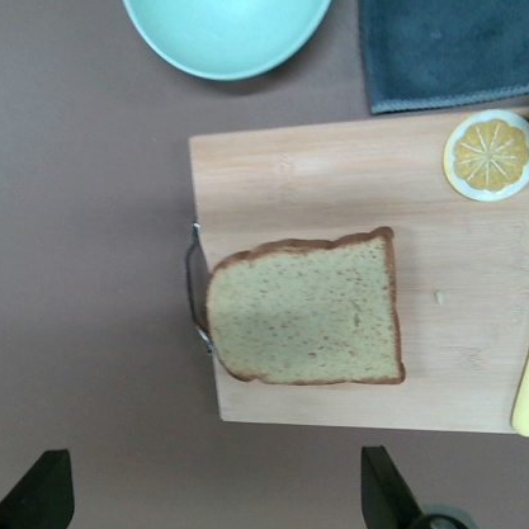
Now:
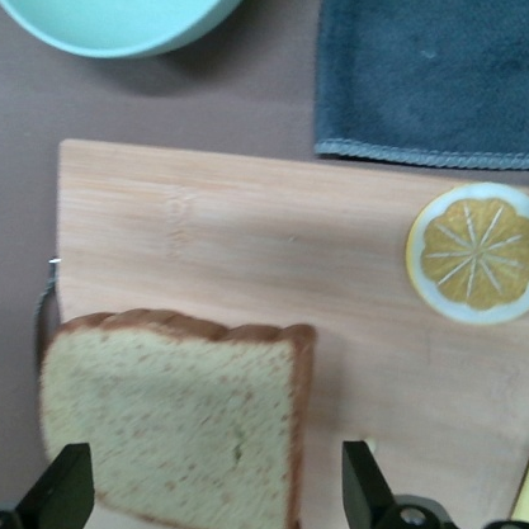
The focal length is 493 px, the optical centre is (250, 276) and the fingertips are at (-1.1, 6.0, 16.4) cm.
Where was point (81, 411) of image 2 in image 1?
[241, 321]
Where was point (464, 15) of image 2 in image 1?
[455, 6]
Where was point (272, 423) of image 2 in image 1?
[377, 293]
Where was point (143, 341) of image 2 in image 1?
[280, 261]
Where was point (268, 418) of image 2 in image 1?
[374, 291]
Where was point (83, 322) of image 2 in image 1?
[233, 259]
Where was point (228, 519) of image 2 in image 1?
[357, 366]
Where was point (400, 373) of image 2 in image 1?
[451, 244]
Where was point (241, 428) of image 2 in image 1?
[357, 302]
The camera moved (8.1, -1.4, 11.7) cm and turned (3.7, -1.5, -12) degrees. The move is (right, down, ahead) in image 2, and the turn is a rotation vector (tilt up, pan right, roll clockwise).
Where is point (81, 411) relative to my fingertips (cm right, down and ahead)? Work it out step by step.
In image 1: (241, 321)
Lens distortion: small
With the camera's turn undone = (241, 321) rotated by (-3.7, 1.5, 12) degrees = (241, 352)
Disparity in x = 241 − 81 = 160 px
Pixels from centre = 241 − 250 = -9 px
Depth = (focal length × move right − pixels from centre × move ahead) / disparity = (493 × 8.1 − (-9) × 11.7) / 160 = (3993.3 − (-105.3)) / 160 = 4098.6 / 160 = 25.6 cm
Right of the camera = (x − centre x) × depth / focal length = (81 − 250) × 25.6 / 493 = -8.8 cm
Down from the camera = (y − centre y) × depth / focal length = (411 − 276) × 25.6 / 493 = 7.0 cm
From the fingertips = (right, down, depth) − fingertips = (-8.8, 7.0, 25.6) − (-1.1, 6.0, 16.4) = (-7.7, 1.0, 9.2) cm
Between the fingers? no
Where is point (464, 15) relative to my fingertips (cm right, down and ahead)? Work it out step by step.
In image 1: (455, 6)
Lens distortion: small
With the camera's turn undone = (455, 6) rotated by (-3.7, 1.5, 12) degrees = (512, 91)
Disparity in y = 91 − 15 = 76 px
Pixels from centre = 91 − 276 = -185 px
Depth = (focal length × move down − pixels from centre × move ahead) / disparity = (493 × (-1.4) − (-185) × 11.7) / 76 = (-690.2 − (-2164.5)) / 76 = 1474.3 / 76 = 19.4 cm
Right of the camera = (x − centre x) × depth / focal length = (464 − 250) × 19.4 / 493 = 8.4 cm
Down from the camera = (y − centre y) × depth / focal length = (15 − 276) × 19.4 / 493 = -10.3 cm
From the fingertips = (right, down, depth) − fingertips = (8.4, -10.3, 19.4) − (-1.1, 6.0, 16.4) = (9.5, -16.3, 3.0) cm
Between the fingers? no
